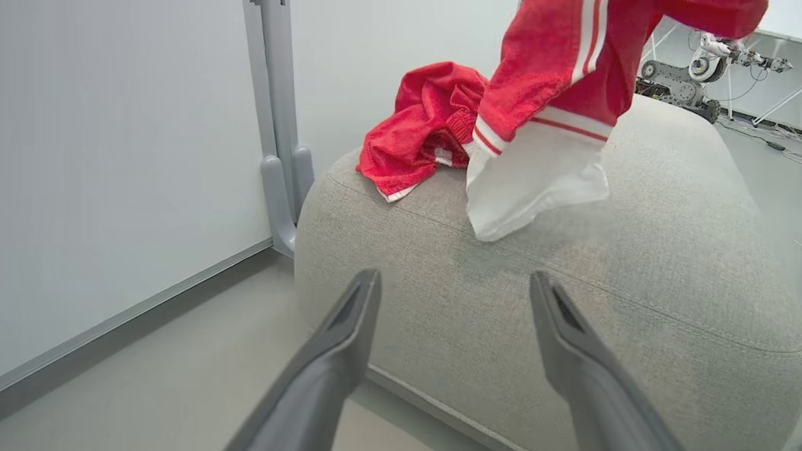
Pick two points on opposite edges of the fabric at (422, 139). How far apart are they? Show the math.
Real size: about 15.9 cm
Opposite edges: (385, 198), (469, 67)
Size in the image = sqrt((469 - 385)^2 + (198 - 67)^2) = 156 px
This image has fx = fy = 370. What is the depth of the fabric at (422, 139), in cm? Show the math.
Distance from the camera = focal length * real size / size in the image = 370 * 15.9 / 156 = 37.7 cm
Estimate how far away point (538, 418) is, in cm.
36.6
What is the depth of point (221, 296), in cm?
66.6
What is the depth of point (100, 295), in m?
0.478
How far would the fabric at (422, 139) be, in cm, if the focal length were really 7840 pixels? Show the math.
Distance from the camera = focal length * real size / size in the image = 7840 * 15.9 / 156 = 799.1 cm
